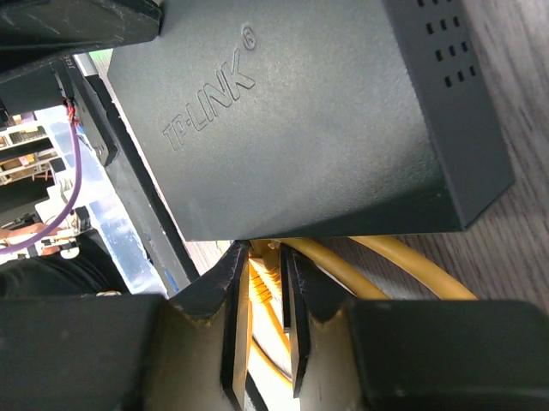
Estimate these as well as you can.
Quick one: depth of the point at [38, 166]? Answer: 355.1 cm
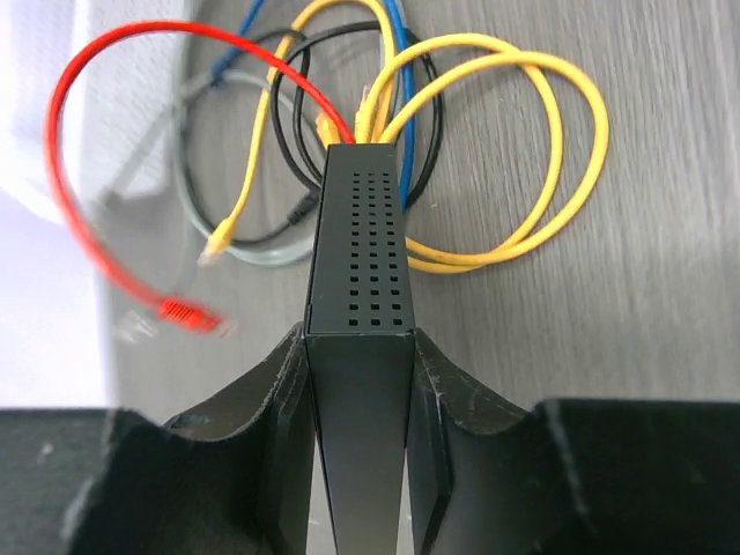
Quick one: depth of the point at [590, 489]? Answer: 3.2 cm
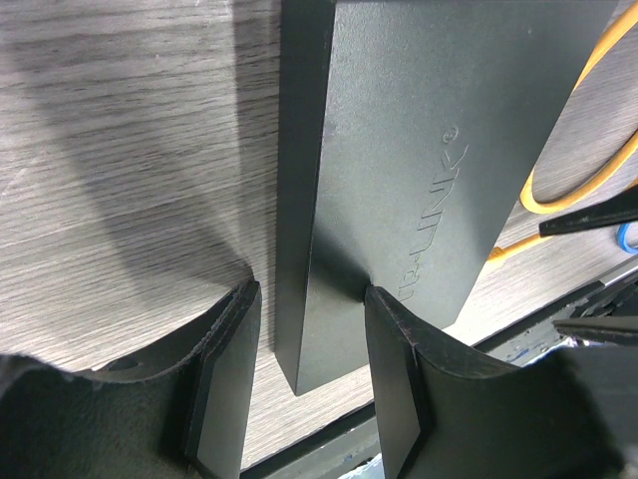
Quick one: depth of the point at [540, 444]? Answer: 4.0 cm
